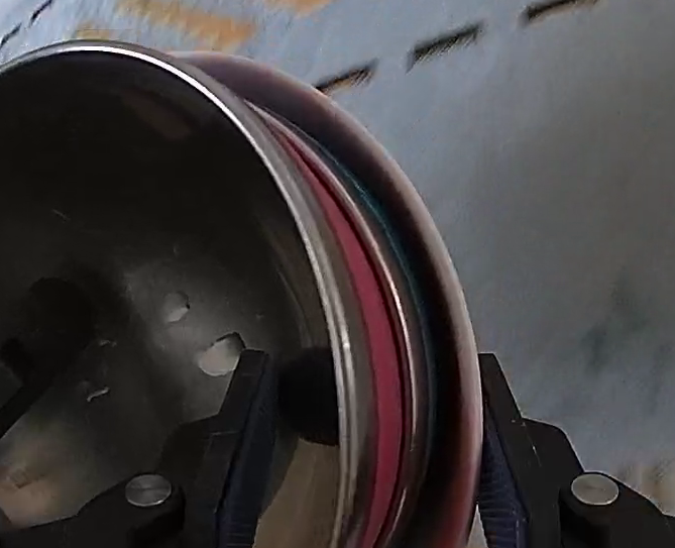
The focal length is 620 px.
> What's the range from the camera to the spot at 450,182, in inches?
7.3 inches.
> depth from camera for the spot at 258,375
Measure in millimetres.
107 millimetres.
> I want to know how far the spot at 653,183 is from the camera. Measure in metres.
0.153 metres.
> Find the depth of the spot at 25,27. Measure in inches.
12.7 inches.
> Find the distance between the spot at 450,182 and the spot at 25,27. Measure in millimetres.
288 millimetres.
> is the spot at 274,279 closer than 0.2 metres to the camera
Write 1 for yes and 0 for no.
1
